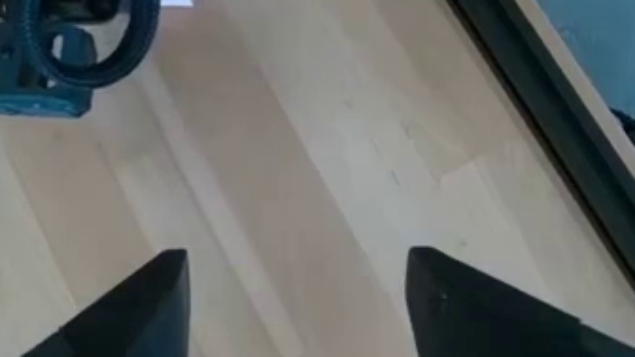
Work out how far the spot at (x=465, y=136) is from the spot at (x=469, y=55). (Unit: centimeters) It's about 4 cm.
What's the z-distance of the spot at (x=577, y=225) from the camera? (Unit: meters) The spot at (x=577, y=225) sits about 0.31 m away.
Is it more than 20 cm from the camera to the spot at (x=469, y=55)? Yes
